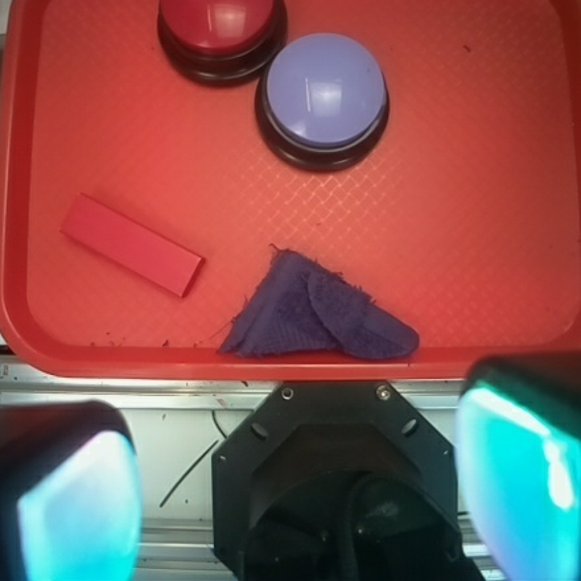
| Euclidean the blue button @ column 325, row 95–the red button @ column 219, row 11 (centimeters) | 8.3 |
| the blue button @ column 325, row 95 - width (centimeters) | 7.6 |
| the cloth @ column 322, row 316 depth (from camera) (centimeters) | 26.4 |
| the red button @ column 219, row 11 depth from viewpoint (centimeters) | 25.7 |
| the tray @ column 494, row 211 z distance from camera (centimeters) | 28.8 |
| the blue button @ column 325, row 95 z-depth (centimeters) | 25.6 |
